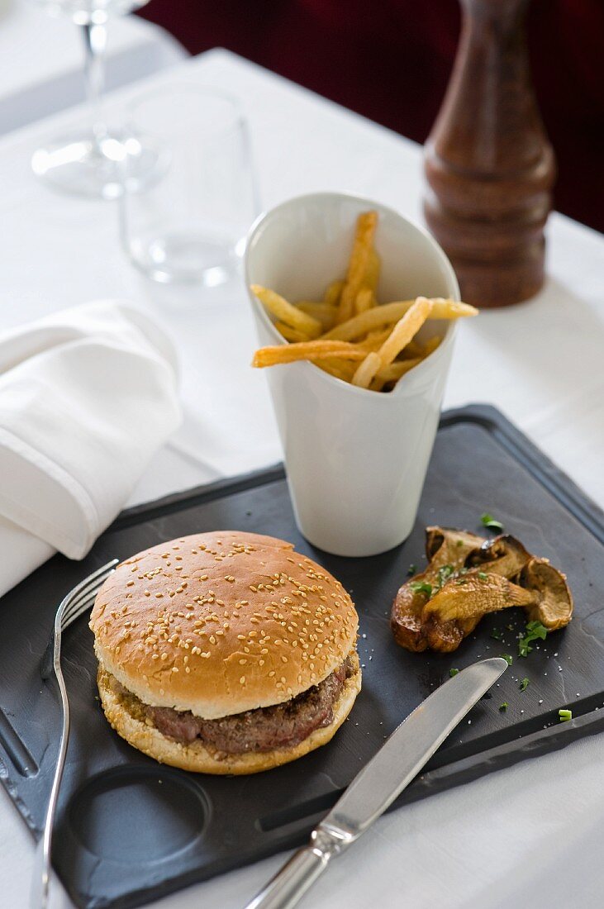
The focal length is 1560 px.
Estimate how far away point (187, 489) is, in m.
0.712
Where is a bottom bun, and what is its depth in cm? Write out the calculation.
Pixel: (206, 753)
Opposite edges: (116, 730), (331, 736)
Size in pixels = sqrt((331 - 116)^2 + (736 - 730)^2) = 215 px
True size ≈ 7.9 cm
Distance from the camera = focal length * true size / size in pixels = 1560 * 7.9 / 215 = 57.3 cm
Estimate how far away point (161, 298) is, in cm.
85.3
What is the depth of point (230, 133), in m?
0.812
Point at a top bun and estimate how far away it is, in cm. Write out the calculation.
Pixel: (221, 624)
Opposite edges: (90, 625), (357, 620)
Size in pixels = sqrt((357 - 90)^2 + (625 - 620)^2) = 267 px
True size ≈ 9.9 cm
Distance from the camera = focal length * true size / size in pixels = 1560 * 9.9 / 267 = 57.8 cm
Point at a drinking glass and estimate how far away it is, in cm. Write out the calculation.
Pixel: (189, 187)
Opposite edges: (183, 281), (194, 87)
Size in pixels = sqrt((194 - 183)^2 + (281 - 87)^2) = 194 px
True size ≈ 10.5 cm
Distance from the camera = focal length * true size / size in pixels = 1560 * 10.5 / 194 = 84.4 cm
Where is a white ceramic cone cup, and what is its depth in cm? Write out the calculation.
Pixel: (332, 414)
Opposite edges: (335, 192), (368, 553)
Size in pixels = sqrt((368 - 335)^2 + (553 - 192)^2) = 363 px
True size ≈ 15.2 cm
Distance from the camera = focal length * true size / size in pixels = 1560 * 15.2 / 363 = 65.3 cm
